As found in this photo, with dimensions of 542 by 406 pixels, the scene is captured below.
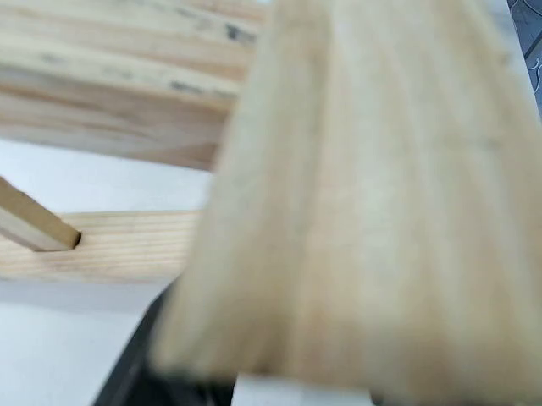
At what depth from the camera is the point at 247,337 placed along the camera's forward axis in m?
0.090

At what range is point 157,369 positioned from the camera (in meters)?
0.063

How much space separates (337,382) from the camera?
0.063 m

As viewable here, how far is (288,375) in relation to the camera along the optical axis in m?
0.069

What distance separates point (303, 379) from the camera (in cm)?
7.0

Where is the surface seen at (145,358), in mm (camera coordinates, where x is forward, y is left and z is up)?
(62, 33, -34)

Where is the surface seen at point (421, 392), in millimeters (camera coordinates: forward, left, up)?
(48, -26, -33)

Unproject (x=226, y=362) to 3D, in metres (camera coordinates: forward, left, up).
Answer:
(0.082, 0.018, -0.047)

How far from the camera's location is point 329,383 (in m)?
0.063

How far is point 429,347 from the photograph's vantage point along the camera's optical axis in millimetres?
58

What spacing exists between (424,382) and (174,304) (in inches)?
2.79

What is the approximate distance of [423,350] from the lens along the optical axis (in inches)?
2.24

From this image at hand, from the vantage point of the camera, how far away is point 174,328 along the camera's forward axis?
7.6 centimetres

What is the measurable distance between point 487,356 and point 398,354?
0.017 m
